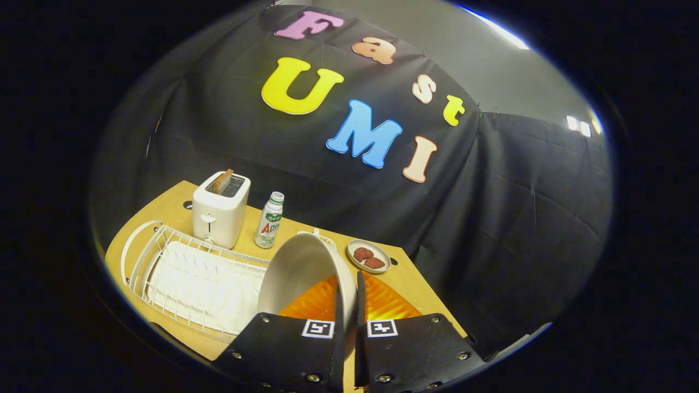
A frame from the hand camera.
The depth of point column 286, row 279 is 21.0 cm.
Going straight from point column 410, row 135 to point column 409, row 142 covers 4.4 cm.
In the real scene, point column 286, row 279 and point column 234, row 284 are separated by 23.0 cm, point to point.
As the crow flies, point column 496, row 225 to point column 486, row 230 is 7.1 cm.
The image puts point column 409, row 142 at a depth of 90.9 cm.
Point column 495, row 198 lies at roughly 83.6 cm from the camera.
Looking through the camera, point column 496, row 225 is about 79.7 cm away.
